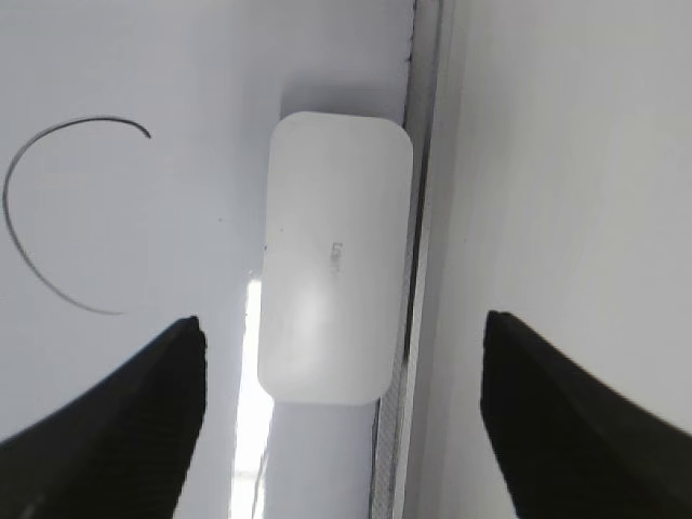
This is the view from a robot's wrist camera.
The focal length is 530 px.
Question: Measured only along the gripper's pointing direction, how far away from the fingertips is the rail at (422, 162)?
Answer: 5.4 in.

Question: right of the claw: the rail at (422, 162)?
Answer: Yes.

